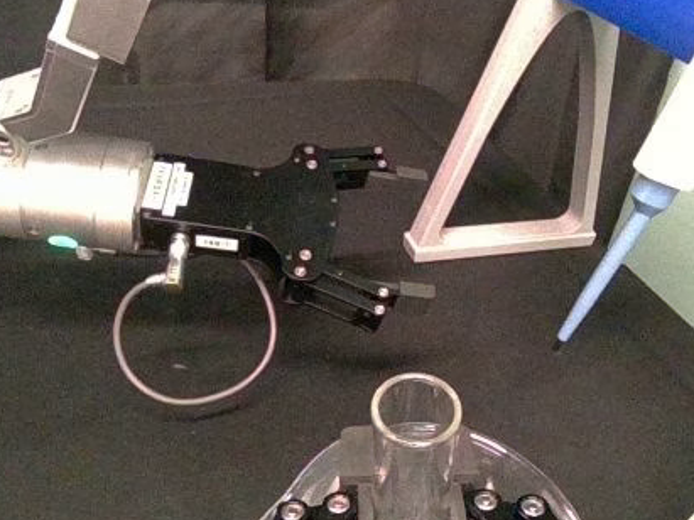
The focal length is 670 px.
Q1. Find the distance between the surface at 367,59 and the upright test tube at 412,471.
a. 0.341 meters
b. 1.462 meters
c. 0.165 meters
d. 0.706 meters
A1. d

Q2. Find the distance between the surface at 193,48 and the surface at 444,132.
a. 0.288 meters
b. 0.084 meters
c. 0.156 meters
A2. a

Q3. Find the distance between the surface at 247,419 and the surface at 232,2.
a. 0.273 meters
b. 0.489 meters
A3. b

